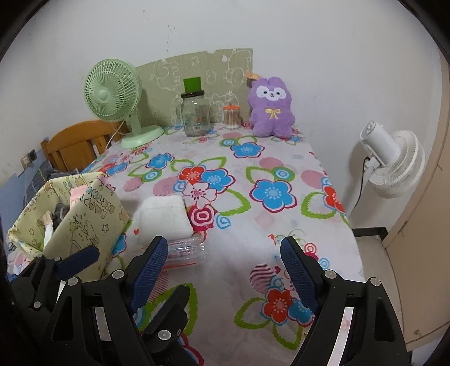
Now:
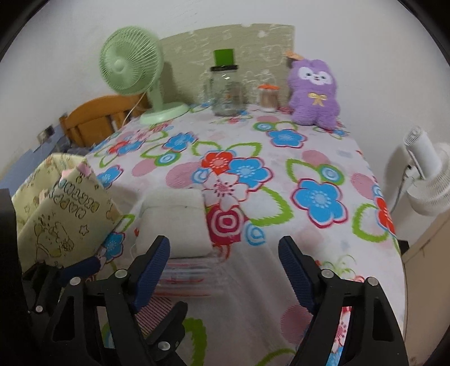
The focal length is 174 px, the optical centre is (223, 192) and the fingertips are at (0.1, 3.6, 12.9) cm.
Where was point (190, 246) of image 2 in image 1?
[178, 231]
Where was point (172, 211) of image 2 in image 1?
[162, 211]
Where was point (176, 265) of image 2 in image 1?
[170, 245]
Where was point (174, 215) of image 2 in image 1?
[164, 213]
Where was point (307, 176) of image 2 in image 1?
[263, 178]
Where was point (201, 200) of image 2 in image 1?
[182, 202]
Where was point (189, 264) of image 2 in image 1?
[179, 244]
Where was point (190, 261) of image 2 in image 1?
[179, 241]
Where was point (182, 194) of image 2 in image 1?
[168, 199]
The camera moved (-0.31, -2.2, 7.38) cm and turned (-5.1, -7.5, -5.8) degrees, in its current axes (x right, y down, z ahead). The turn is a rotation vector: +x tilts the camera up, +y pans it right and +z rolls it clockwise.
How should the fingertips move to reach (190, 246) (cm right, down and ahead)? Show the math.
Match in image 1: (178, 231)
Lens distortion: small
Corrected for the turn = (178, 231) rotated by (5.1, 7.5, 5.8) degrees = (199, 211)
Disparity in y = 211 - 246 = -35 px
Pixels from centre = 211 - 192 = 19 px
Depth = (focal length * move down - pixels from centre * move ahead) / disparity = (174 * (-2.2) - 19 * 7.38) / (-35) = (-382.8 - 140.22) / (-35) = -523.02 / (-35) = 14.9 cm
Right of the camera: about -2.9 cm
Down from the camera: about 4.8 cm
From the fingertips = (right, down, depth) - fingertips = (-2.9, 4.8, 14.9) - (0.1, 3.6, 12.9) = (-3.0, 1.2, 2.0) cm
Between the fingers? no
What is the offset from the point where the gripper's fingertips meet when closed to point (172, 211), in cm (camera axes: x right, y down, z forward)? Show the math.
Match in image 1: (162, 211)
Lens distortion: small
Corrected for the turn = (162, 211) rotated by (5.1, 7.5, 5.8) degrees = (186, 190)
Disparity in y = 190 - 211 = -21 px
Pixels from centre = 190 - 192 = -2 px
Depth = (focal length * move down - pixels from centre * move ahead) / disparity = (174 * (-2.2) - (-2) * 7.38) / (-21) = (-382.8 - (-14.76)) / (-21) = -368.04 / (-21) = 17.5 cm
Right of the camera: about -5.3 cm
Down from the camera: about 2.0 cm
From the fingertips = (right, down, depth) - fingertips = (-5.3, 2.0, 17.5) - (0.1, 3.6, 12.9) = (-5.4, -1.6, 4.6) cm
Between the fingers? no
